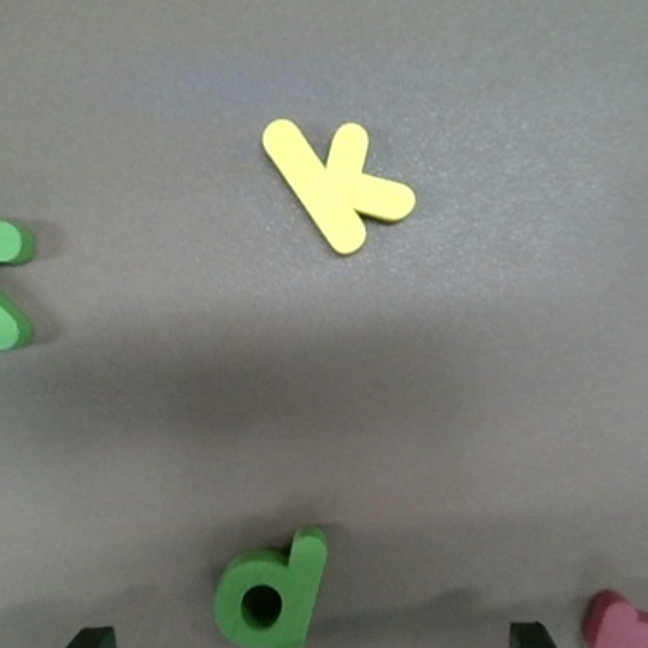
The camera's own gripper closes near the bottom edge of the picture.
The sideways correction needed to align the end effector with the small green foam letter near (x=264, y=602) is 1.3 cm left.
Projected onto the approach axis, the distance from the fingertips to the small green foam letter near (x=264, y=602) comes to 0.8 cm.
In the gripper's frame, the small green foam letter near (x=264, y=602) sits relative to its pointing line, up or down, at 0.6 cm up.
